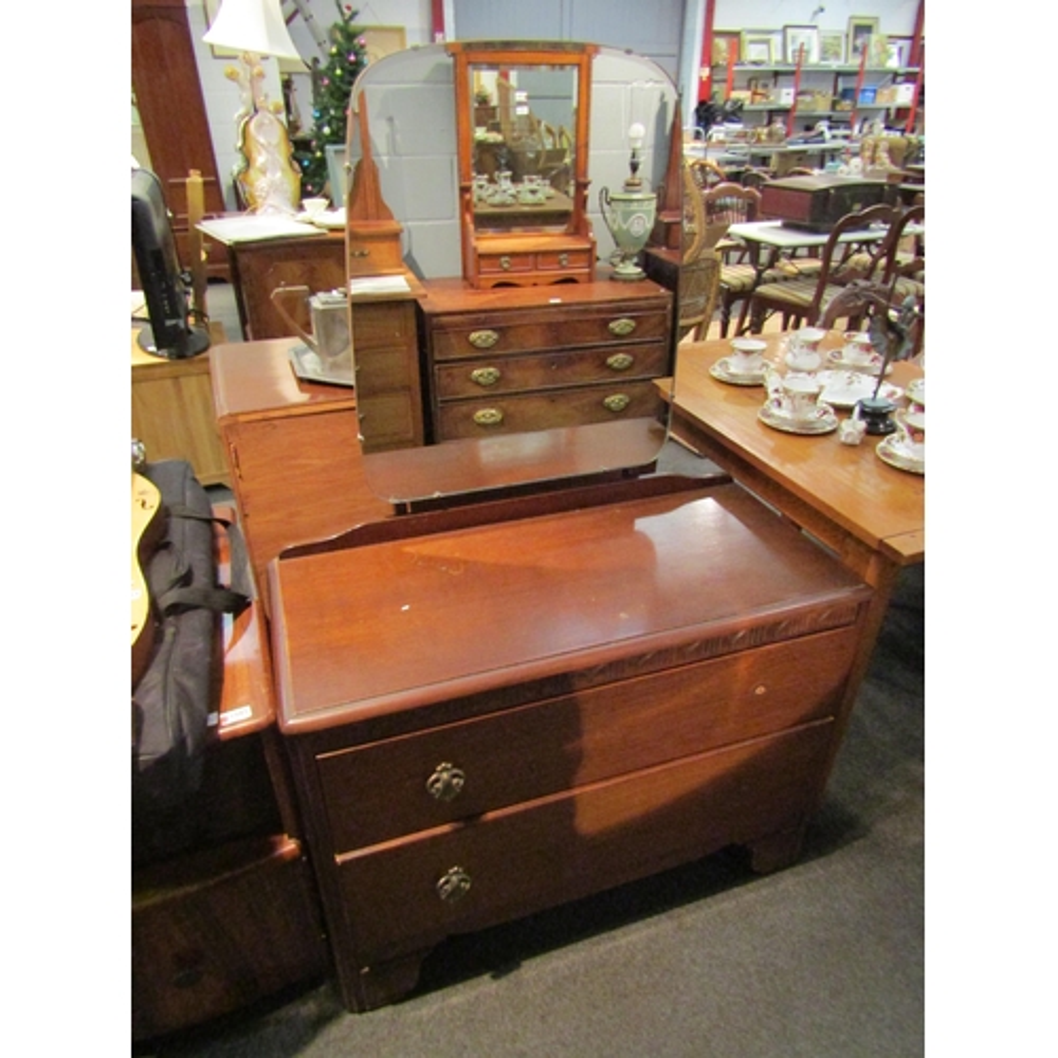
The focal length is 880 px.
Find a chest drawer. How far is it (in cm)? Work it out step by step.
Position in the image: (576, 739)
Edge pixels: (326, 807), (847, 663)
Apparent size = √((847 − 326)² + (807 − 663)²) = 541 px
True size ≈ 81.8 cm
Distance from the camera = focal length × true size / apparent size = 880 × 81.8 / 541 = 133.1 cm
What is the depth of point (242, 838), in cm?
134.8
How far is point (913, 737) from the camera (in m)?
1.998
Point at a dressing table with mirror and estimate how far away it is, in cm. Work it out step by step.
Position in the image: (521, 551)
Edge pixels: (470, 51), (555, 898)
Apparent size = √((555 − 470)² + (898 − 51)²) = 851 px
True size ≈ 139.7 cm
Distance from the camera = focal length × true size / apparent size = 880 × 139.7 / 851 = 144.5 cm
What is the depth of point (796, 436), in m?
1.698
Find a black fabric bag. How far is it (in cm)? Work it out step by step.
Position in the image: (178, 646)
Edge pixels: (149, 841), (191, 468)
Apparent size = √((191 − 149)² + (841 − 468)²) = 375 px
True size ≈ 53.3 cm
Distance from the camera = focal length × true size / apparent size = 880 × 53.3 / 375 = 125.1 cm
